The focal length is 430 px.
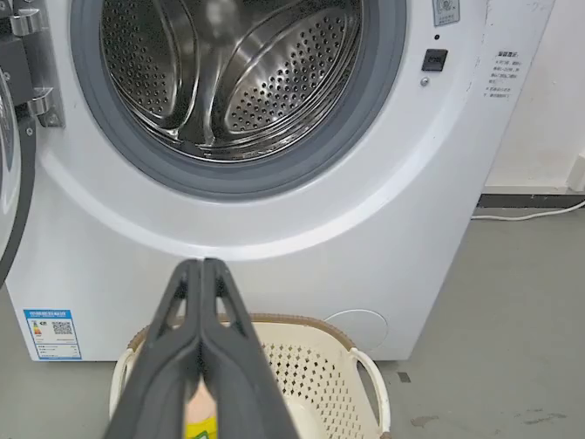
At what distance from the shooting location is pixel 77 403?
0.581 m

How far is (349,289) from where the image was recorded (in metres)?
0.611

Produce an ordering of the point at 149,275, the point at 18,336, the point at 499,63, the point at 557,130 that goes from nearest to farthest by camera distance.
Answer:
the point at 499,63 < the point at 149,275 < the point at 18,336 < the point at 557,130

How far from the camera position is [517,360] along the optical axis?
798mm

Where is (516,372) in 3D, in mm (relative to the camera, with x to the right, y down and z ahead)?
(373, 260, 773)

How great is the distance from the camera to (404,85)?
19.46 inches

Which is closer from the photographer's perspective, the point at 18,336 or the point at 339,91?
the point at 339,91

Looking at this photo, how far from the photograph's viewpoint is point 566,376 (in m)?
0.780

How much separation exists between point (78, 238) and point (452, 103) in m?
0.462

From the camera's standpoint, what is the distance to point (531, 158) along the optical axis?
1213 millimetres

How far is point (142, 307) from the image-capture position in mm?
569

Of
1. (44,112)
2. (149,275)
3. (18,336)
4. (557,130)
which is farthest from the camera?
(557,130)

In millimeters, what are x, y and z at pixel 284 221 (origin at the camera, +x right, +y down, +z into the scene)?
(-13, 3, 553)

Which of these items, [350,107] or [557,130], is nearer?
[350,107]

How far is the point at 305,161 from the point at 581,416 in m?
0.602

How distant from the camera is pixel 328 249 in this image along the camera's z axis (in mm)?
566

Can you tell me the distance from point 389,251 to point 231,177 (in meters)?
0.229

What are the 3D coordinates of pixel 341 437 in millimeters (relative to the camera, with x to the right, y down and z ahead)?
(62, 282, 550)

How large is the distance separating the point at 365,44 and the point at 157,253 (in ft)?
1.113

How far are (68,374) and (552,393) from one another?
788 mm

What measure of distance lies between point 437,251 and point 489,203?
0.741m

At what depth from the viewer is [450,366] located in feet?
2.507

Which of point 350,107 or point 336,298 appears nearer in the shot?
point 350,107
